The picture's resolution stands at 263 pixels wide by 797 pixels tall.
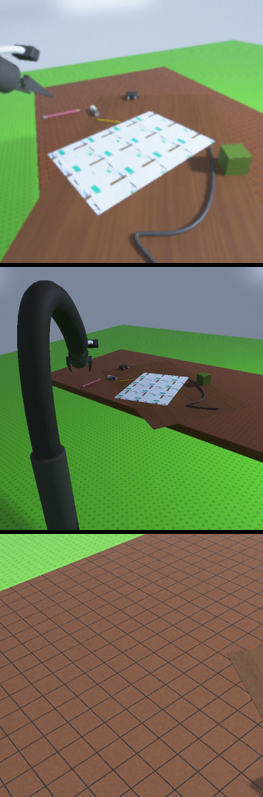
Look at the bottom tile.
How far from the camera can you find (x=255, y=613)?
32.3cm

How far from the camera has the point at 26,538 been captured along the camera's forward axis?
2.73m

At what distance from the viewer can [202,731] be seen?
24.0 centimetres

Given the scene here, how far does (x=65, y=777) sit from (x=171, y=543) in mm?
285

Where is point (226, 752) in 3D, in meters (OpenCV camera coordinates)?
(0.050, 0.046, 0.227)

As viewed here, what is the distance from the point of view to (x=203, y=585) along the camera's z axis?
1.197ft

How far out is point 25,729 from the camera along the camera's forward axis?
0.26 m

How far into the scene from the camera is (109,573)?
400 millimetres

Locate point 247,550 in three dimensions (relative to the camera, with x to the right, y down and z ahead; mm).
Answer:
(111, -110, 406)

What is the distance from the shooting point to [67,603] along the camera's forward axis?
14.41 inches

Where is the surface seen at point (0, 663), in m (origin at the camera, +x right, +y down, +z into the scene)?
(-0.090, -0.001, 0.311)

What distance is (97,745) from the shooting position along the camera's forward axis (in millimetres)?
243

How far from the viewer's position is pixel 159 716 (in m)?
0.25
